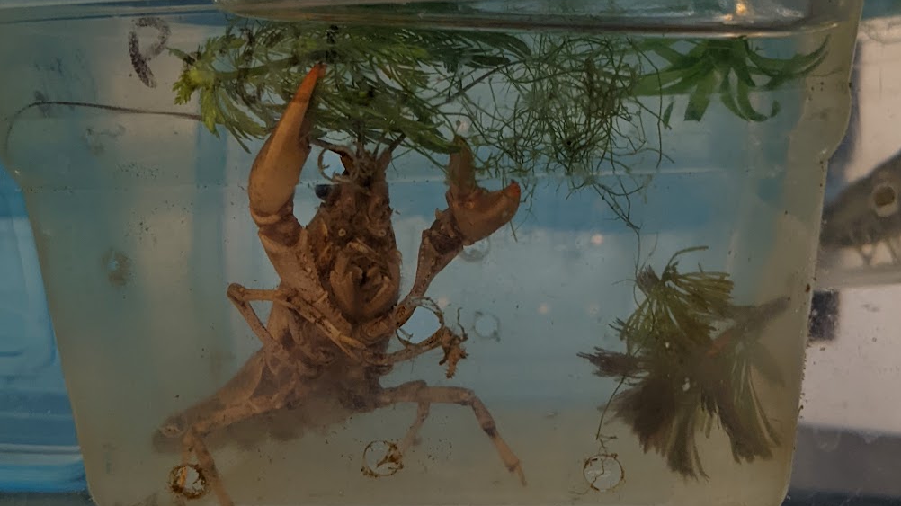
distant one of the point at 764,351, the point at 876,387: The point at 876,387.
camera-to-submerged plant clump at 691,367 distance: 180 mm.
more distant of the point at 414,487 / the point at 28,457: The point at 28,457.
